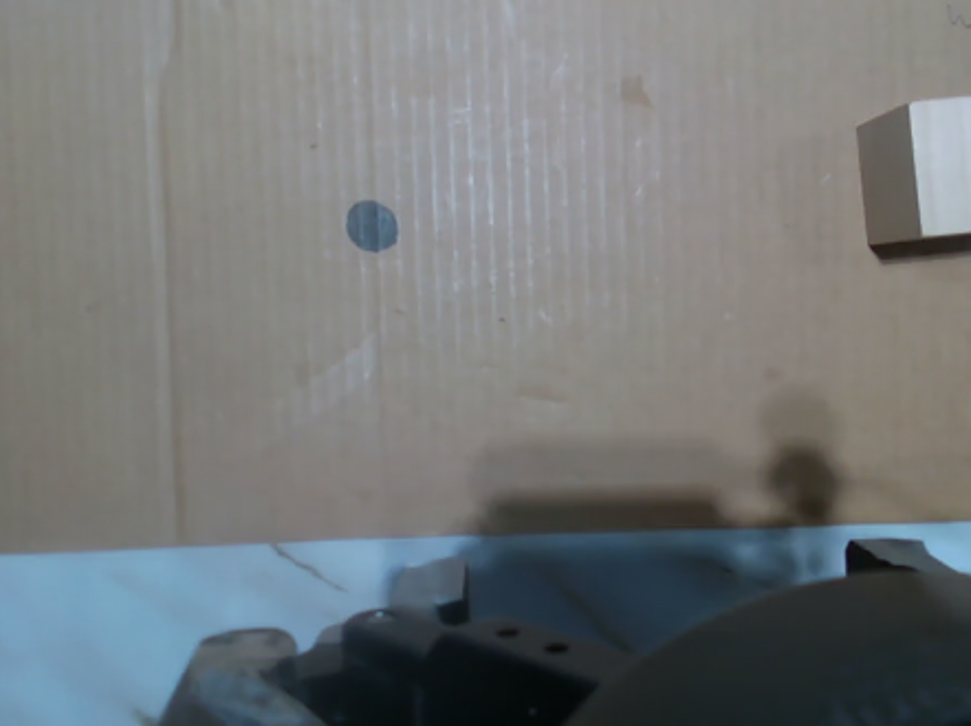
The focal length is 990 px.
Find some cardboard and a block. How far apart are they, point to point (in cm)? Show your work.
Cardboard: pixel (630, 350), depth ~ 42.1 cm
Block: pixel (950, 150), depth ~ 36.8 cm
Offset across the image ~ 13.2 cm
Depth offset = 42.1 - 36.8 = 5.3 cm
Distance = sqrt(offset across the image**2 + depth offset**2) = sqrt(13.2**2 + 5.3**2) = 14.2 cm
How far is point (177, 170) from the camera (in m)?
0.418
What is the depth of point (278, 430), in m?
0.422
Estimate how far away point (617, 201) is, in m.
0.420
